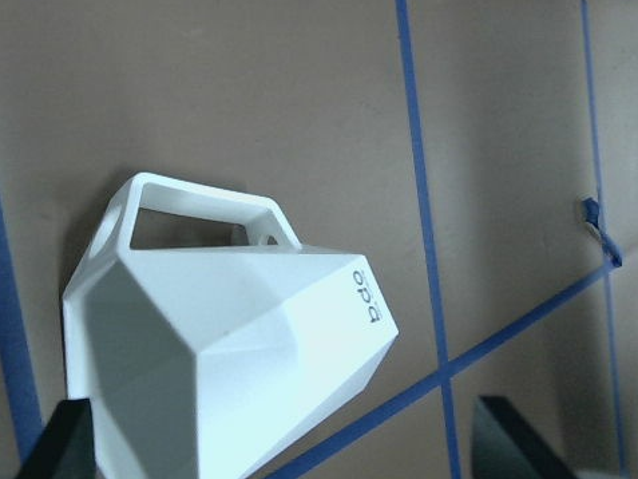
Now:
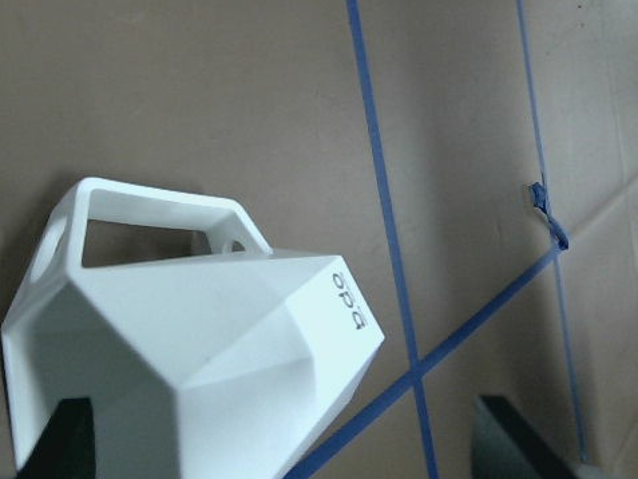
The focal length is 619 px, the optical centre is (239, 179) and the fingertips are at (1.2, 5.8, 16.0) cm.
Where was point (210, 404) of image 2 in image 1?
[226, 370]
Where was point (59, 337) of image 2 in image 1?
[109, 306]
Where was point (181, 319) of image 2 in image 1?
[208, 298]
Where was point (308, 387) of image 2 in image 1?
[316, 366]
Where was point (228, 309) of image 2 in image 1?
[250, 293]
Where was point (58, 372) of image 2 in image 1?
[106, 335]
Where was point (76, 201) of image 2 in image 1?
[130, 192]
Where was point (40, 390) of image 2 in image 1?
[92, 348]
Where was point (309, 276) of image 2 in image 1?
[330, 271]
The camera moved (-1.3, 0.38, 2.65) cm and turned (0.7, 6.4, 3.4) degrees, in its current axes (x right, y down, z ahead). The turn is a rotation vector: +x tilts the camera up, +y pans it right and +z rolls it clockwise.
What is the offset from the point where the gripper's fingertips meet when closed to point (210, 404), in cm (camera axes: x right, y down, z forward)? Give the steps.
Match in image 1: (226, 370)
Lens distortion: small
Without the rotation = (226, 370) rotated by (-0.7, -6.4, -3.4) degrees = (168, 382)
Shift in x = 168 - 210 = -42 px
Pixels from centre = 168 - 239 = -71 px
Depth = (focal length * move right - pixels from centre * move ahead) / shift = (619 * (-1.3) - (-71) * 2.65) / (-42) = (-804.7 - (-188.15)) / (-42) = -616.55 / (-42) = 14.7 cm
Right of the camera = (x - centre x) * depth / focal length = (210 - 239) * 14.7 / 619 = -0.7 cm
Down from the camera = (y - centre y) * depth / focal length = (404 - 179) * 14.7 / 619 = 5.3 cm
Offset = (right, down, depth) - fingertips = (-0.7, 5.3, 14.7) - (1.2, 5.8, 16.0) = (-1.9, -0.5, -1.3) cm
Between the fingers? yes
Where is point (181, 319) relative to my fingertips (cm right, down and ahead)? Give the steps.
Match in image 1: (208, 298)
Lens distortion: small
Without the rotation = (208, 298) rotated by (-0.7, -6.4, -3.4) degrees = (145, 311)
Shift in x = 145 - 181 = -36 px
Pixels from centre = 145 - 239 = -94 px
Depth = (focal length * move right - pixels from centre * move ahead) / shift = (619 * (-1.3) - (-94) * 2.65) / (-36) = (-804.7 - (-249.1)) / (-36) = -555.6 / (-36) = 15.4 cm
Right of the camera = (x - centre x) * depth / focal length = (181 - 239) * 15.4 / 619 = -1.4 cm
Down from the camera = (y - centre y) * depth / focal length = (319 - 179) * 15.4 / 619 = 3.5 cm
Offset = (right, down, depth) - fingertips = (-1.4, 3.5, 15.4) - (1.2, 5.8, 16.0) = (-2.6, -2.3, -0.6) cm
Between the fingers? no
